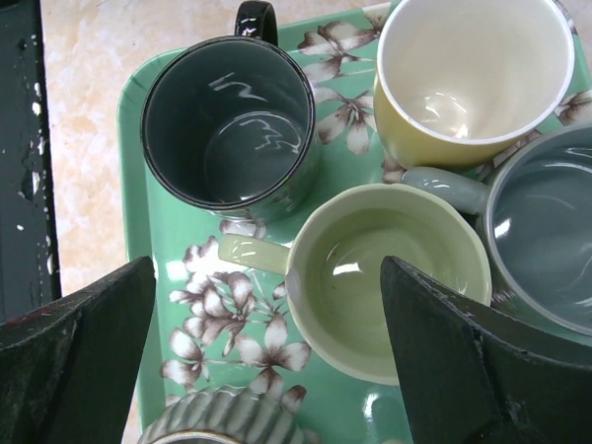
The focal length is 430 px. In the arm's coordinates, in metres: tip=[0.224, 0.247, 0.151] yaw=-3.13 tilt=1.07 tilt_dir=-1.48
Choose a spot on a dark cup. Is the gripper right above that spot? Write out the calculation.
Dark cup: at (230, 143)
Where the gripper would land: (281, 274)
Offset right in the picture ≈ -0.044 m
Offset up in the picture ≈ 0.092 m
Picture right, in the arm's axes = (cos(yaw), sin(yaw)) = (cos(-3.13), sin(-3.13)) = (-1.000, -0.012)
Picture up, in the arm's axes = (-sin(yaw), cos(yaw)) = (0.012, -1.000)
Move = offset right × picture right + offset up × picture up = -0.044 × (-1.000, -0.012) + 0.092 × (0.012, -1.000) = (0.045, -0.091) m
Goal = tip + move = (0.224, 0.247) + (0.045, -0.091) = (0.269, 0.156) m
Length of the move = √(0.045² + (-0.091)²) = 0.102 m
Lined up (within 0.02 m)? 0.102 ≥ 0.02, so no
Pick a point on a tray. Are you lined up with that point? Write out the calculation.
Tray: at (206, 328)
Where the gripper would land: (281, 274)
Offset right in the picture ≈ -0.061 m
Offset up in the picture ≈ -0.030 m
Picture right, in the arm's axes = (cos(yaw), sin(yaw)) = (cos(-3.13), sin(-3.13)) = (-1.000, -0.012)
Picture up, in the arm's axes = (-sin(yaw), cos(yaw)) = (0.012, -1.000)
Move = offset right × picture right + offset up × picture up = -0.061 × (-1.000, -0.012) + (-0.030) × (0.012, -1.000) = (0.061, 0.031) m
Goal = tip + move = (0.224, 0.247) + (0.061, 0.031) = (0.285, 0.278) m
Length of the move = √(0.061² + 0.031²) = 0.068 m
Lined up (within 0.02 m)? 0.068 ≥ 0.02, so no
